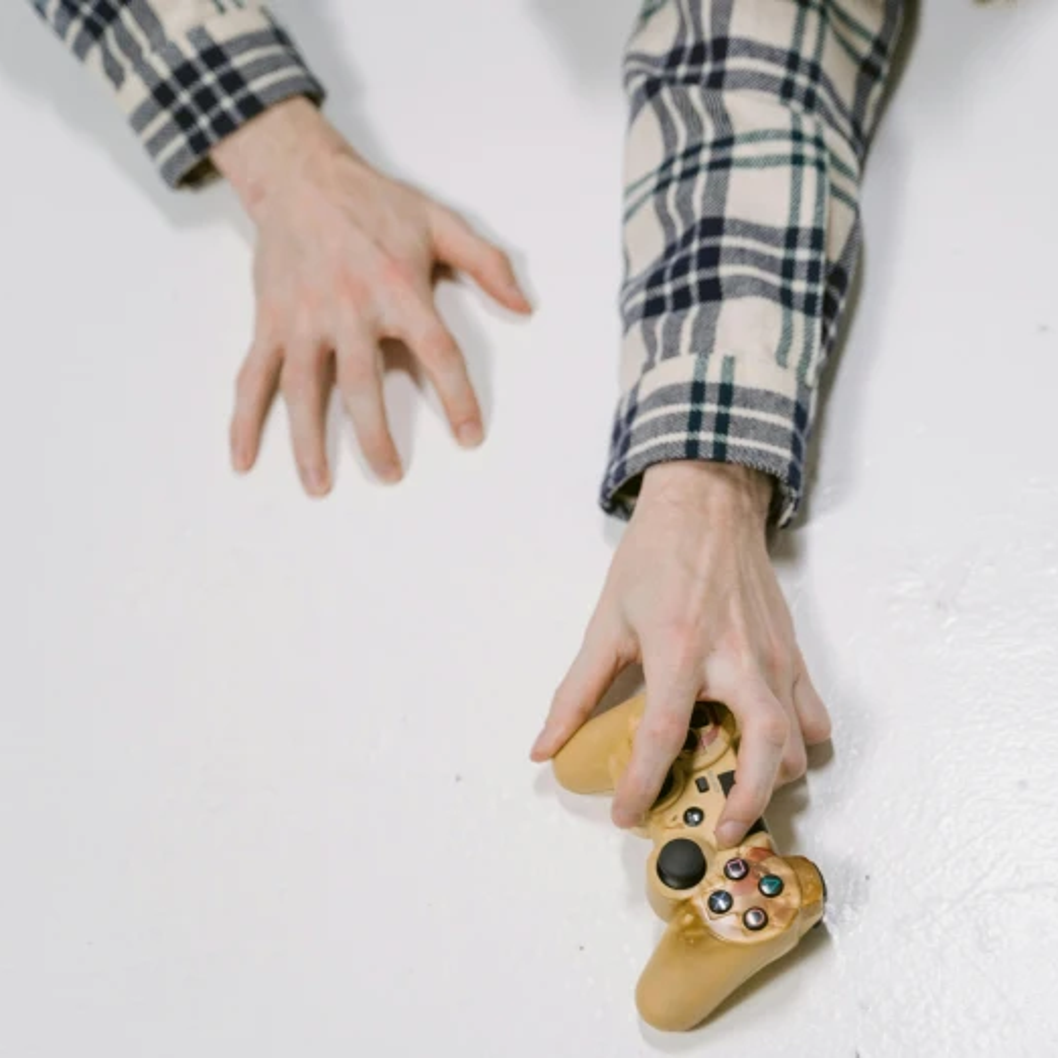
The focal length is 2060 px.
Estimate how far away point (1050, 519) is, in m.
1.08
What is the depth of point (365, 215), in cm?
121.9
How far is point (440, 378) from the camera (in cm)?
117.5
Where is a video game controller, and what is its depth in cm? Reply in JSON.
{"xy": [696, 870], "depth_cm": 97.2}
